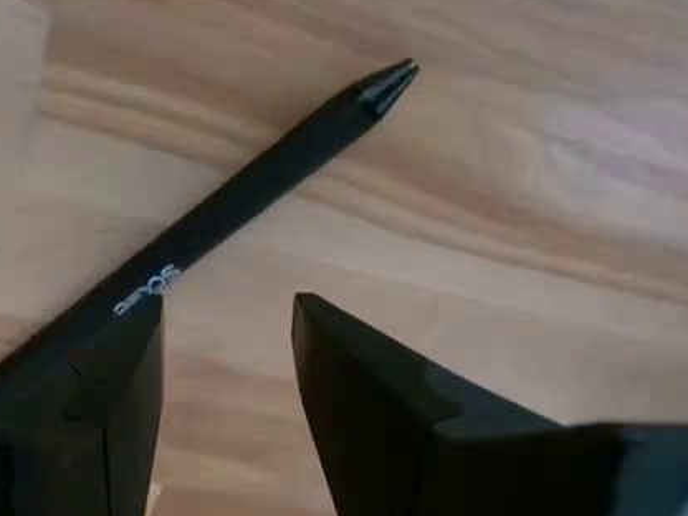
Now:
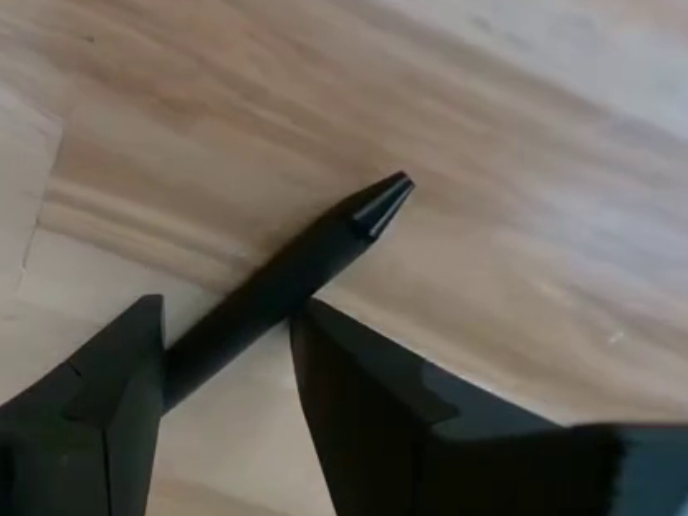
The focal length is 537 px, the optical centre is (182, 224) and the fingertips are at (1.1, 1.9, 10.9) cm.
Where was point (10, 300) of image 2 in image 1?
[19, 193]
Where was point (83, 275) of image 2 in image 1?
[88, 162]
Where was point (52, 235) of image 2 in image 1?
[52, 123]
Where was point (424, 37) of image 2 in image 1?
out of view
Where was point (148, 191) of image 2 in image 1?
[144, 72]
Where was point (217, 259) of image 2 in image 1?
[222, 137]
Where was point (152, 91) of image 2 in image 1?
out of view
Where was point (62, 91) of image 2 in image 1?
out of view
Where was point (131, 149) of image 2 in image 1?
[121, 31]
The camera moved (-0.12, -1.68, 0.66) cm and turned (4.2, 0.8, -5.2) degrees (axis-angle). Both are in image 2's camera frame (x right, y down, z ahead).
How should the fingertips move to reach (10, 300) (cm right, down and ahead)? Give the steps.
In image 1: (19, 193)
Lens distortion: small
With the camera's turn undone = (19, 193) rotated by (-4.2, -0.8, 5.2) degrees = (13, 217)
Disparity in y = 217 - 300 = -83 px
Pixels from centre = 217 - 224 = -7 px
Depth = (focal length · move down - pixels from centre · move ahead) / disparity = (537 · (-1.68) - (-7) · 0.66) / (-83) = (-902.16 - (-4.62)) / (-83) = -897.54 / (-83) = 10.8 cm
Right of the camera = (x - centre x) · depth / focal length = (10 - 182) · 10.8 / 537 = -3.5 cm
Down from the camera = (y - centre y) · depth / focal length = (300 - 224) · 10.8 / 537 = 1.5 cm
From the fingertips = (right, down, depth) - fingertips = (-3.5, 1.5, 10.8) - (1.1, 1.9, 10.9) = (-4.6, -0.4, -0.1) cm
Between the fingers? maybe
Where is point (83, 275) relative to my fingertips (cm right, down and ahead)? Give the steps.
In image 1: (88, 162)
Lens distortion: small
With the camera's turn undone = (88, 162) rotated by (-4.2, -0.8, 5.2) degrees = (85, 193)
Disparity in y = 193 - 275 = -82 px
Pixels from centre = 193 - 224 = -31 px
Depth = (focal length · move down - pixels from centre · move ahead) / disparity = (537 · (-1.68) - (-31) · 0.66) / (-82) = (-902.16 - (-20.46)) / (-82) = -881.7 / (-82) = 10.8 cm
Right of the camera = (x - centre x) · depth / focal length = (83 - 182) · 10.8 / 537 = -2.0 cm
Down from the camera = (y - centre y) · depth / focal length = (275 - 224) · 10.8 / 537 = 1.0 cm
From the fingertips = (right, down, depth) - fingertips = (-2.0, 1.0, 10.8) - (1.1, 1.9, 10.9) = (-3.1, -0.9, -0.1) cm
Between the fingers? maybe
